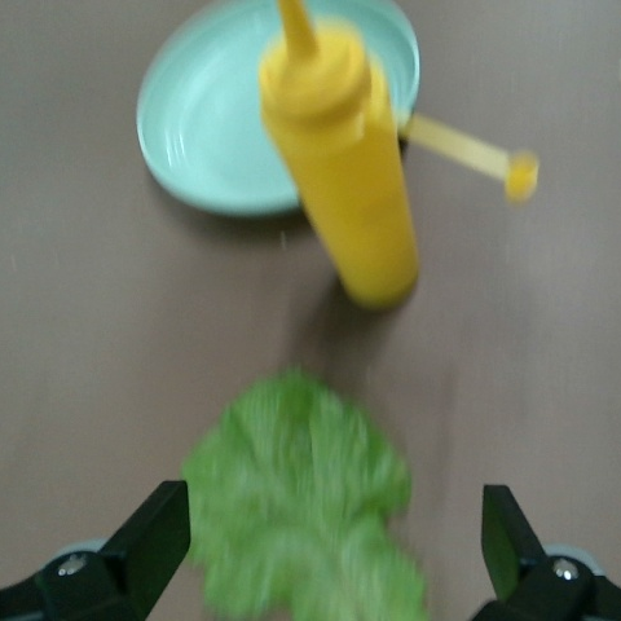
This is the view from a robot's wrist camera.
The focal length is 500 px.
Gripper-to-mint-green plate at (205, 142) alignment offset, please.
A) 0.106 metres right / 0.157 metres down B) 0.106 metres right / 0.157 metres up C) 0.106 metres left / 0.157 metres down D) 0.106 metres left / 0.157 metres up
D) 0.106 metres left / 0.157 metres up
Measure the sideways offset of the yellow squeeze bottle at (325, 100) from the jaws.
0.004 metres left
How big a vertical shift, in the gripper's frame, aims the gripper at the yellow squeeze bottle?
A) 0.127 metres down B) 0.127 metres up
B) 0.127 metres up
Report the distance the yellow squeeze bottle lies ahead of the fingertips along the gripper's heading.
0.010 metres
Along the gripper's axis, how far is the mint-green plate ahead of the jaws?
A) 0.209 metres B) 0.137 metres
A) 0.209 metres
